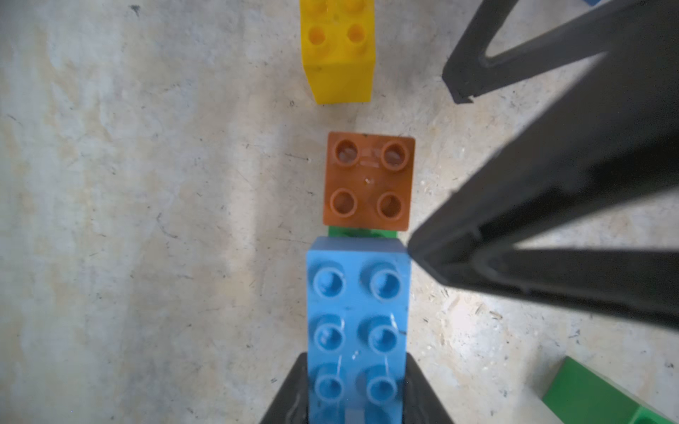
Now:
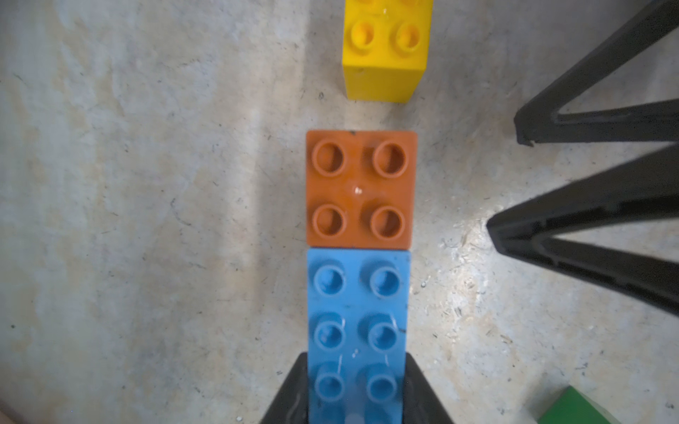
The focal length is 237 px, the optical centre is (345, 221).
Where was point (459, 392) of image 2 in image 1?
[458, 378]
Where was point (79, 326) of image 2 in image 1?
[66, 356]
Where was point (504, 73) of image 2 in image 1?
hidden
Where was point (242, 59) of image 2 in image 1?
[218, 80]
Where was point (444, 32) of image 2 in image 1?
[394, 39]
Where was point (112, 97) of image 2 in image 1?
[99, 125]
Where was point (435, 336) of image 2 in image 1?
[426, 321]
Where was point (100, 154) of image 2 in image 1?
[88, 179]
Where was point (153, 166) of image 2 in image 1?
[139, 184]
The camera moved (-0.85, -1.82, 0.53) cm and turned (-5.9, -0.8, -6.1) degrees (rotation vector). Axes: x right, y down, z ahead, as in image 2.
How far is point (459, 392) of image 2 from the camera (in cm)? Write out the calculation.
In image 1: (458, 378)
Lens distortion: small, but non-square pixels can throw off triangulation
Depth by eye ≈ 14.6 cm
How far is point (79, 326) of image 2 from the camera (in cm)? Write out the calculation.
In image 1: (66, 356)
Lens distortion: small, but non-square pixels can throw off triangulation
Depth by eye ≈ 14.7 cm
